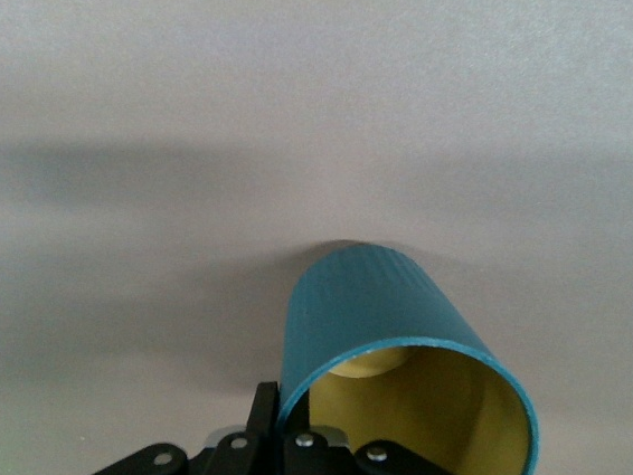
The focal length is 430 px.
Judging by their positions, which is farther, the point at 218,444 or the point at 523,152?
the point at 523,152

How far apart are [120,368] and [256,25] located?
0.20 meters

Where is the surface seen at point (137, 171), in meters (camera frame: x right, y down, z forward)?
(-0.087, -0.032, 0.210)

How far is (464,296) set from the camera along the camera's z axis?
8.82 inches

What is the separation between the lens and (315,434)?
4.66 inches

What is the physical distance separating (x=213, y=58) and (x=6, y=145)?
112 mm

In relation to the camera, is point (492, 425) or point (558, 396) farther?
point (558, 396)

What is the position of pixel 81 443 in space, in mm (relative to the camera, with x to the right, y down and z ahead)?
(-146, 128, 263)

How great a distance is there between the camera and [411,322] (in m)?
0.12

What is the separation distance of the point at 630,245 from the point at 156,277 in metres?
0.24

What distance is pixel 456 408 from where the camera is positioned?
167 millimetres

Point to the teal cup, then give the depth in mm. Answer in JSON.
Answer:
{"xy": [383, 312], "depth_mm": 130}

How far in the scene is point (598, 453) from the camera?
0.825 ft

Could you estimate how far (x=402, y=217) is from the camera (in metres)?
0.21

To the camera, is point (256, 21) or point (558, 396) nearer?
point (256, 21)

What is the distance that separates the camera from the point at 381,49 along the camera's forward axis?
0.624 ft

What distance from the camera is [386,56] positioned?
191mm

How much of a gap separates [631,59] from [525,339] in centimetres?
14.0
